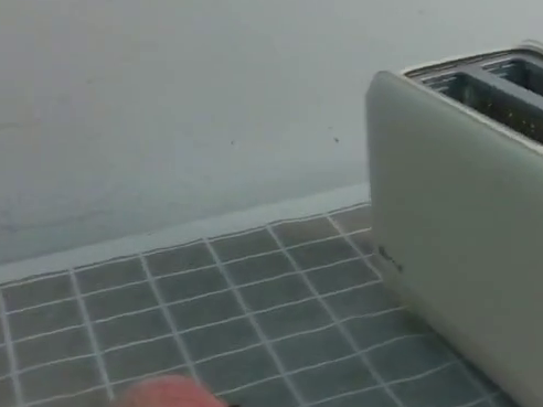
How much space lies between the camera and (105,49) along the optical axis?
0.735 m

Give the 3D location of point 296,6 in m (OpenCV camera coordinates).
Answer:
(0.019, -0.148, 0.765)

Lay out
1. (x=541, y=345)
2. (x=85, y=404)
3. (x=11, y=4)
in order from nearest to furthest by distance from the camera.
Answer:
(x=541, y=345), (x=85, y=404), (x=11, y=4)

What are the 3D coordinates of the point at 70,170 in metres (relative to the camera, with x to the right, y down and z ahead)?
(-0.143, -0.023, 0.764)

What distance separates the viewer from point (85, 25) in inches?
28.48

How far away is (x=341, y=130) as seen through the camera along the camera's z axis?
82.1cm

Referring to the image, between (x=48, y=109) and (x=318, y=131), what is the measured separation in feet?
0.672

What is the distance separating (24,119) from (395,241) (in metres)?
0.299

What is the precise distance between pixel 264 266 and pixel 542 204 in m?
0.282

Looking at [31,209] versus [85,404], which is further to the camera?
[31,209]

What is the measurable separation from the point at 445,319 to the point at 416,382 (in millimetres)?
40

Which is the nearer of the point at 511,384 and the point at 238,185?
the point at 511,384

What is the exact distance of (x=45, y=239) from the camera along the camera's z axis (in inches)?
30.56

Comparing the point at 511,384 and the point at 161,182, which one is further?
the point at 161,182

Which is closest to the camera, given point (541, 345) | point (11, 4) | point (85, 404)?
point (541, 345)

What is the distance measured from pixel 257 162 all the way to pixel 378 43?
0.135 meters

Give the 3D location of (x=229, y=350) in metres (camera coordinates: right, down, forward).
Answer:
(-0.025, 0.086, 0.594)

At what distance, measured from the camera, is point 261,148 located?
0.805 meters

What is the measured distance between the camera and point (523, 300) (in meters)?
0.461

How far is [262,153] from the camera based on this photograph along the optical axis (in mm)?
806

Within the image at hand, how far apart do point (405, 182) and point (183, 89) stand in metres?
0.263

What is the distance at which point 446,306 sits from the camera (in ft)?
1.748

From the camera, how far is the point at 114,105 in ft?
2.469
